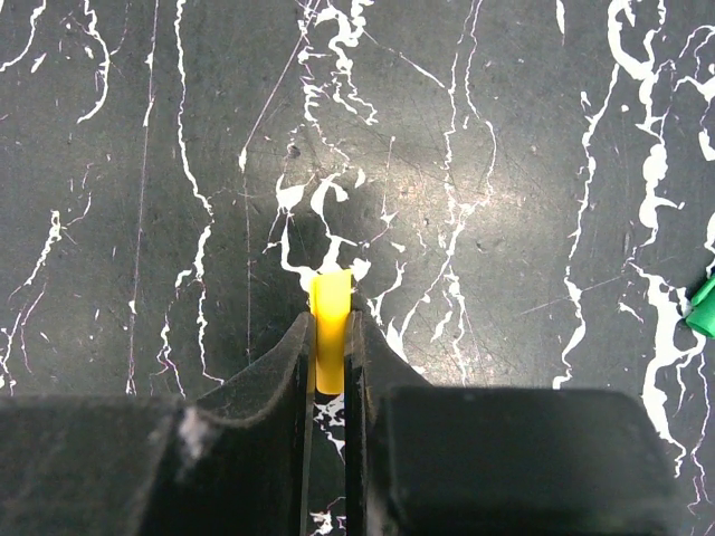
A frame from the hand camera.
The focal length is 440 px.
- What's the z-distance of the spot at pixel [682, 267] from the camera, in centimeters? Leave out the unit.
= 15.7
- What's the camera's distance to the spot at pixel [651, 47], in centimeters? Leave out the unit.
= 14.7
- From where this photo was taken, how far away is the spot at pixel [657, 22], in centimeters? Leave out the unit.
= 14.6
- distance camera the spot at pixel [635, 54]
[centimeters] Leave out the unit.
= 14.7
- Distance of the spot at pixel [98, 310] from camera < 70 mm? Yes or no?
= no
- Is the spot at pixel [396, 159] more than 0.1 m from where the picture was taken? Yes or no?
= yes
